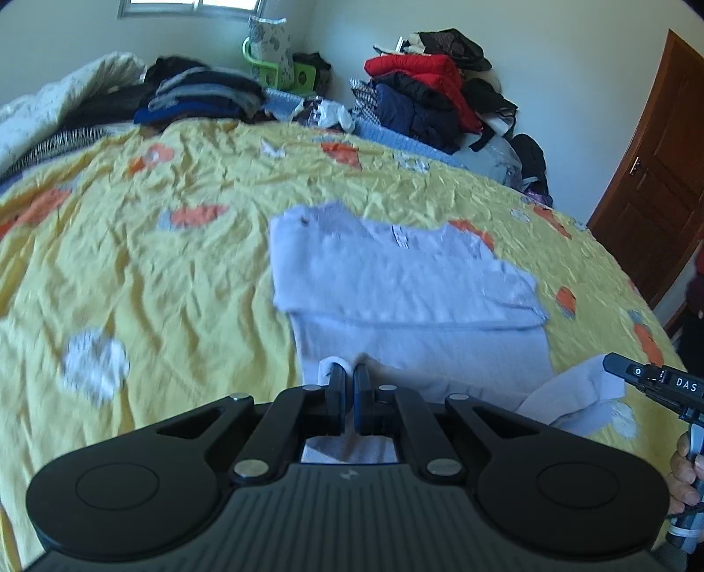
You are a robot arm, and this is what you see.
Input: Which is the more faraway one, the point at (348, 337) or the point at (216, 58)? Answer in a sentence.
Output: Out of the point at (348, 337) and the point at (216, 58), the one further from the camera is the point at (216, 58).
Input: Can you tell how far the point at (453, 43) is from the camera? Tell me briefly.
Output: The depth of the point at (453, 43) is 1.4 m.
Input: Need depth of the point at (373, 66) from the camera. Answer in a sentence.
Output: The distance from the camera to the point at (373, 66) is 1.6 m.
Input: Which one is more in the foreground, the point at (431, 134) or the point at (235, 65)? Answer in a sentence.
Output: Of the point at (431, 134) and the point at (235, 65), the one in front from the camera's view is the point at (431, 134).
